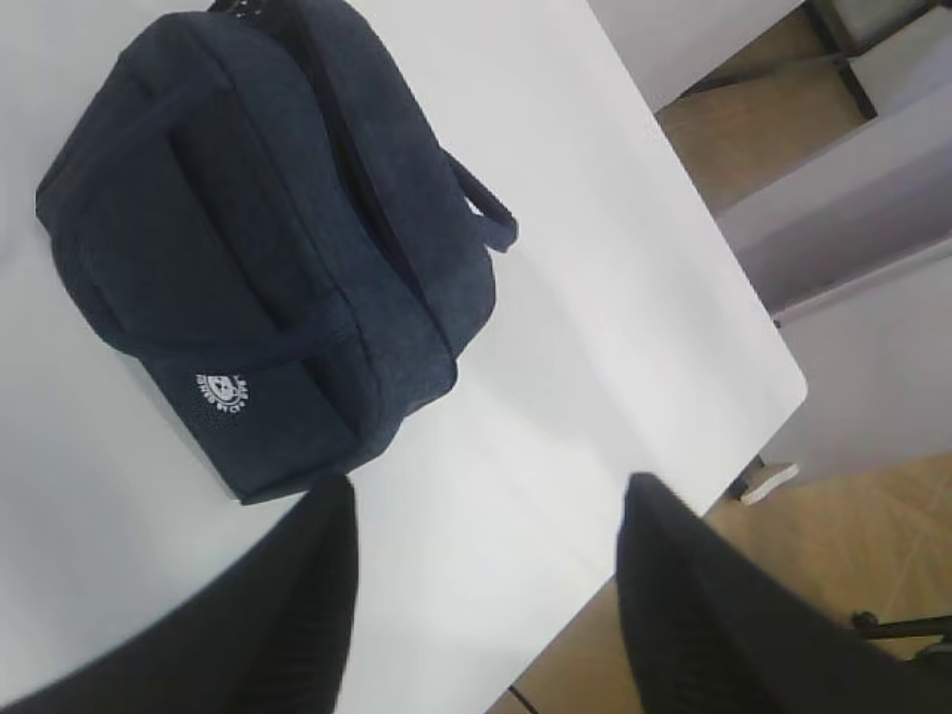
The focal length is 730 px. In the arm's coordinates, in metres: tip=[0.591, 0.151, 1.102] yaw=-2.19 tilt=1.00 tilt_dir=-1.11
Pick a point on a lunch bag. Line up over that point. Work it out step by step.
Lunch bag: at (255, 240)
Spot straight below the gripper: (77, 643)
Gap right in the image ≈ 0.007 m
Gap up in the image ≈ 0.154 m
Image right, in the arm's axes = (cos(yaw), sin(yaw)) = (cos(-2.19), sin(-2.19)) = (-0.580, -0.814)
Image up, in the arm's axes = (-sin(yaw), cos(yaw)) = (0.814, -0.580)
Move = gap right * image right + gap up * image up = 0.007 * (-0.580, -0.814) + 0.154 * (0.814, -0.580) = (0.121, -0.095) m
Goal = tip + move = (0.591, 0.151) + (0.121, -0.095) = (0.712, 0.056) m
Length of the move = sqrt(0.121^2 + (-0.095)^2) = 0.154 m
Lined up before the move (within 0.02 m)? 0.154 >= 0.02, so no
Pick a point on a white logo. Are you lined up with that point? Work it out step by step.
White logo: at (225, 393)
Spot straight below the gripper: (77, 643)
Gap right in the image ≈ 0.028 m
Gap up in the image ≈ 0.113 m
Image right, in the arm's axes = (cos(yaw), sin(yaw)) = (cos(-2.19), sin(-2.19)) = (-0.580, -0.814)
Image up, in the arm's axes = (-sin(yaw), cos(yaw)) = (0.814, -0.580)
Move = gap right * image right + gap up * image up = 0.028 * (-0.580, -0.814) + 0.113 * (0.814, -0.580) = (0.076, -0.088) m
Goal = tip + move = (0.591, 0.151) + (0.076, -0.088) = (0.667, 0.063) m
Length of the move = sqrt(0.076^2 + (-0.088)^2) = 0.116 m
Lined up (within 0.02 m)? 0.116 >= 0.02, so no
